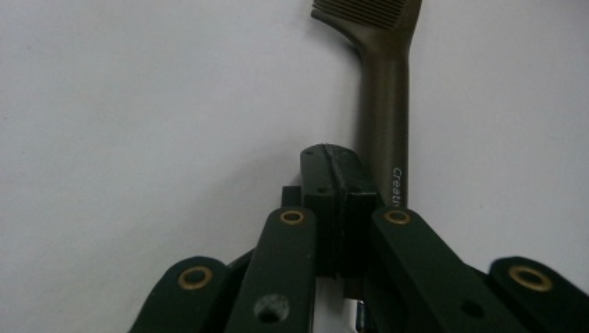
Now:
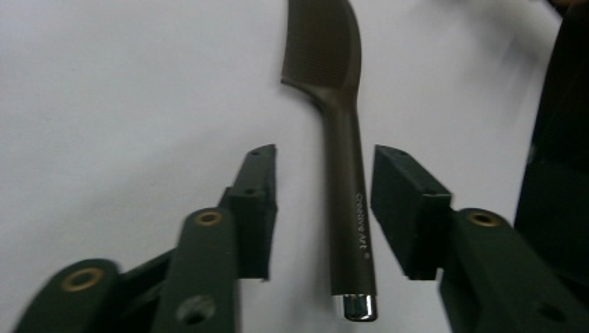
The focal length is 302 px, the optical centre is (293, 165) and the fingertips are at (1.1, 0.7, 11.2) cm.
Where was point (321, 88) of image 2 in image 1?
[363, 27]
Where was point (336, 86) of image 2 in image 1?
[385, 27]
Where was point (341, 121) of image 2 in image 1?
[383, 72]
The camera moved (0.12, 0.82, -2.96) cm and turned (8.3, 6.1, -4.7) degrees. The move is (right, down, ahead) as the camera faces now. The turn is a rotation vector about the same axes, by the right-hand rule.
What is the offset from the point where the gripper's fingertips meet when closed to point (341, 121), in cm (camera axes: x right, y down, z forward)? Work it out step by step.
Same point in image 1: (383, 72)
Lens distortion: small, but the point shifts too little to triangulate reliably
Depth ≈ 15.8 cm
Right of the camera = (x − centre x) × depth ÷ focal length = (341 − 293) × 15.8 ÷ 302 = 2.5 cm
Down from the camera = (y − centre y) × depth ÷ focal length = (121 − 165) × 15.8 ÷ 302 = -2.3 cm
From the fingertips = (right, down, depth) − fingertips = (2.5, -2.3, 15.8) − (1.1, 0.7, 11.2) = (1.4, -3.0, 4.6) cm
Would the fingertips close on that exact spot? no
